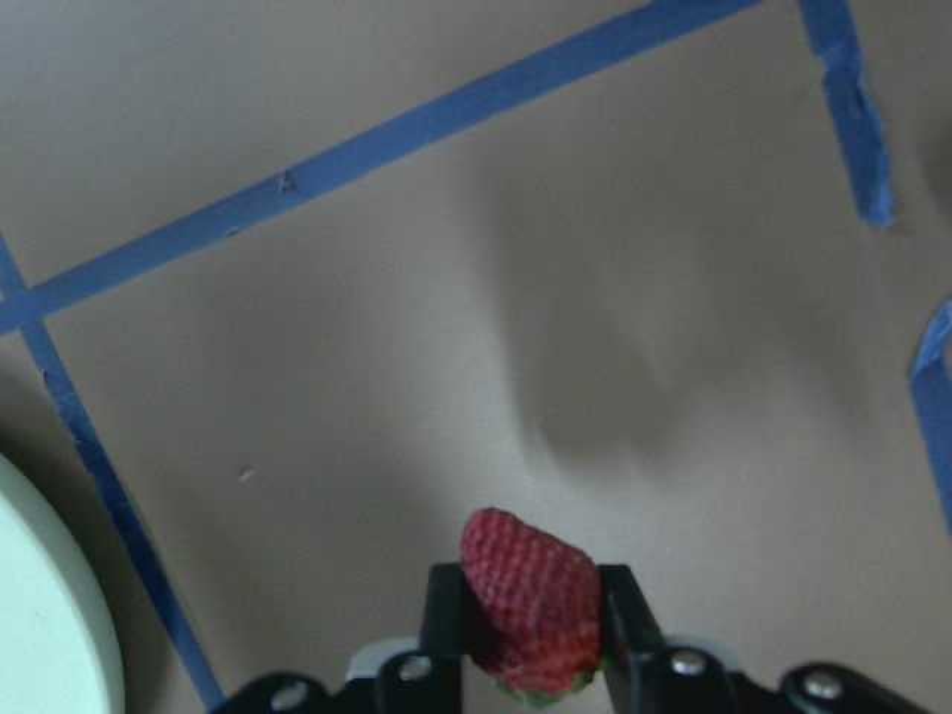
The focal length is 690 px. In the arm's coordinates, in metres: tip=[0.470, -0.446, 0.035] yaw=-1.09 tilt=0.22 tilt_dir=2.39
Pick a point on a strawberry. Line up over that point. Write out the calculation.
Strawberry: pixel (533, 583)
Where the gripper would land: (530, 607)
Gap right in the image ≈ 0.003 m
Gap up in the image ≈ 0.016 m
Image right, in the arm's axes = (cos(yaw), sin(yaw)) = (cos(-1.09), sin(-1.09)) = (0.462, -0.887)
Image up, in the arm's axes = (-sin(yaw), cos(yaw)) = (0.887, 0.462)
Move = gap right × image right + gap up × image up = 0.003 × (0.462, -0.887) + 0.016 × (0.887, 0.462) = (0.016, 0.005) m
Goal = tip + move = (0.470, -0.446) + (0.016, 0.005) = (0.486, -0.441) m
Distance to move = √(0.016² + 0.005²) = 0.017 m
Lined up before moving (within 0.02 m)? 0.017 < 0.02, so yes
